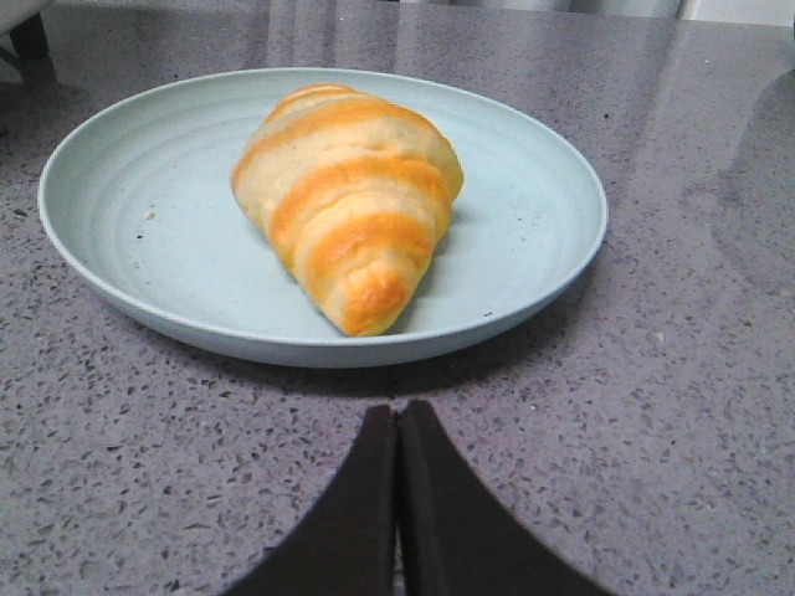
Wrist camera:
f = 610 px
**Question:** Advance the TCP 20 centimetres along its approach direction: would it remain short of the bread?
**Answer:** No.

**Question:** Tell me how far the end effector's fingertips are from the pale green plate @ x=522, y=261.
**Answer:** 13.0 centimetres.

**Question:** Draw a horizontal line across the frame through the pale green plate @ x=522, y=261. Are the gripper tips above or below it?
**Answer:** Below.

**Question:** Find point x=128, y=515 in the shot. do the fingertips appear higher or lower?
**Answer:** Higher.

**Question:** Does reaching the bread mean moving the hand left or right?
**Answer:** Left.

